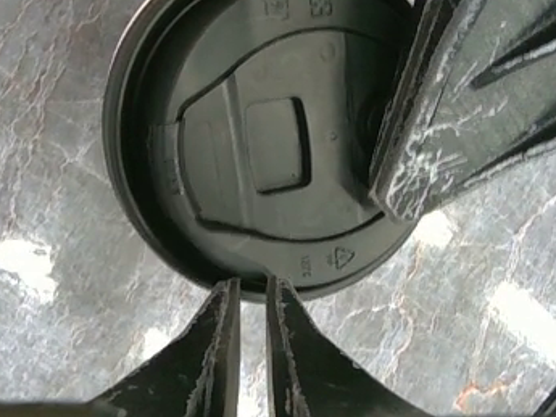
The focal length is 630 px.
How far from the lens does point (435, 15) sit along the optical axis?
12.4 cm

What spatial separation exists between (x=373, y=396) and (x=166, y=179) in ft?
0.23

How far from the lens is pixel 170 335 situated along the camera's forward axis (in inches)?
10.16

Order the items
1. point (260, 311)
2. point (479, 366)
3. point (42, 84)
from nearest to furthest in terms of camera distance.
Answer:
point (42, 84), point (260, 311), point (479, 366)

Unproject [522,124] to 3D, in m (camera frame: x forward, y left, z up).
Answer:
(0.136, -0.052, 0.018)

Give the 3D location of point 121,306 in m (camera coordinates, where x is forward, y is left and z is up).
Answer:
(0.250, 0.063, -0.039)

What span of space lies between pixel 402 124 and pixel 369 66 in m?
0.02

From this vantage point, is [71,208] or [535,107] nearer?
[535,107]

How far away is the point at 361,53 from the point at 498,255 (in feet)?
0.59

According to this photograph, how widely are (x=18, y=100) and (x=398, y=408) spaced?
7.64 inches

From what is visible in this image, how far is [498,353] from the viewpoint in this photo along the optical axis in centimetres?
30.3

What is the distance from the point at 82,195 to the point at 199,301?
63 mm

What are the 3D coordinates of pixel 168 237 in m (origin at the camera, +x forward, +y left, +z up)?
(0.146, 0.025, -0.007)

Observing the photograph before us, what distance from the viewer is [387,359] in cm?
28.7

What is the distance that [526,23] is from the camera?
0.12 metres

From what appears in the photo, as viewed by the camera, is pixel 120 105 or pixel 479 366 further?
pixel 479 366

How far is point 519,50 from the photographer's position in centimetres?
12.4

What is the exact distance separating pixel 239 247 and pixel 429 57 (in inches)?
2.28

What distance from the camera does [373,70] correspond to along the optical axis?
0.15 metres

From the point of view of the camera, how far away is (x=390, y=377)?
289 millimetres

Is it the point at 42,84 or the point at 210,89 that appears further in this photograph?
the point at 42,84

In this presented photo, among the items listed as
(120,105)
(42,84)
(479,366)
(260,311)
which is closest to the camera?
(120,105)

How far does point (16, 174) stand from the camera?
231 millimetres
